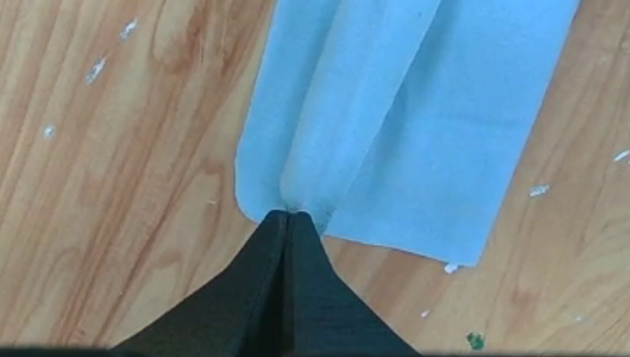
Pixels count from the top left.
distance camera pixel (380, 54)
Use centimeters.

Approx. 14.4 centimeters.

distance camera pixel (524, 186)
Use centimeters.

Approx. 17.1 centimeters.

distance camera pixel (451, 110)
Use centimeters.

Approx. 15.7 centimeters.

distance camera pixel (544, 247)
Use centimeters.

Approx. 17.9 centimeters.

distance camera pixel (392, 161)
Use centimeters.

Approx. 16.1 centimeters.

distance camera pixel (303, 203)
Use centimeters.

Approx. 15.5 centimeters.

